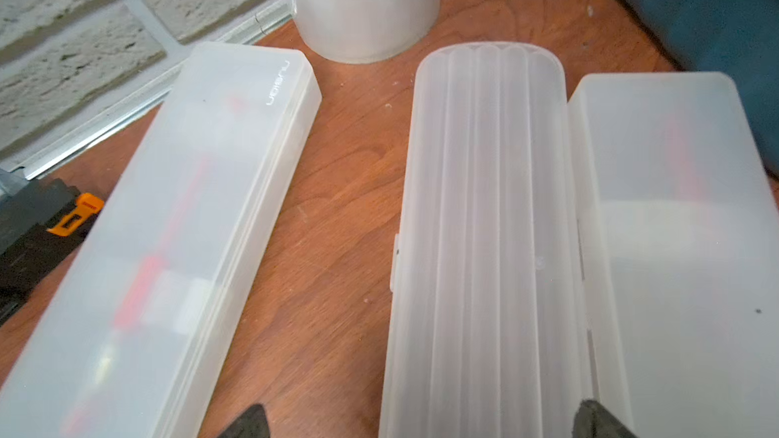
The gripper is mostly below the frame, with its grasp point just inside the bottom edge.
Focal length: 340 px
Q1. Is my end effector aligned on the smooth frosted case at (697, 275) inside 4.4 cm? True or false?
A1. False.

Q2. Is my end effector aligned on the ribbed frosted pencil case at (486, 258) inside 5 cm? True or false?
A2. True.

Q3. How far past the fingertips, in the pointing direction, is the smooth frosted case at (697, 275)? Report lengths in cm. Answer in a sentence.
A3. Along where the gripper points, the separation between its tips and the smooth frosted case at (697, 275) is 5.0 cm.

